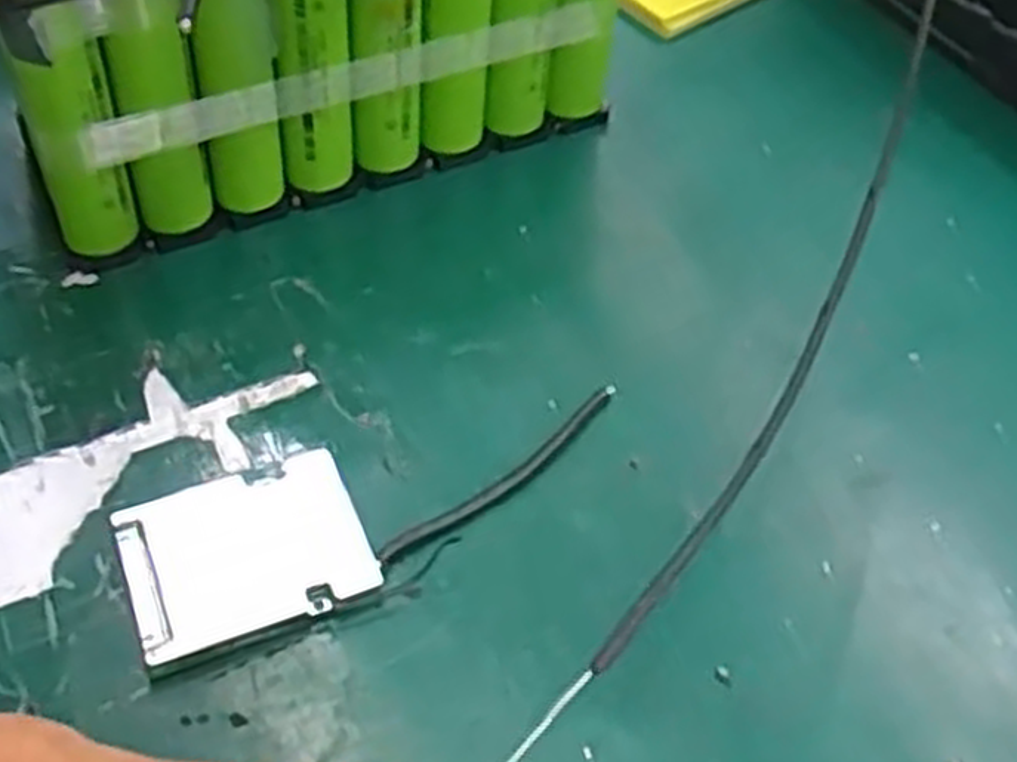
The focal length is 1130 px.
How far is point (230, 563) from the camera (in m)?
0.39
